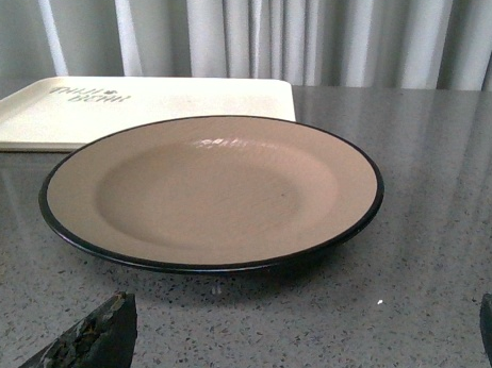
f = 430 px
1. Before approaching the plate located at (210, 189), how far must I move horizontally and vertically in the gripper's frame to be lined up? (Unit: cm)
5 cm to the left; 8 cm down
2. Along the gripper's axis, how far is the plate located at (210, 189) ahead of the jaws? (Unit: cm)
22 cm
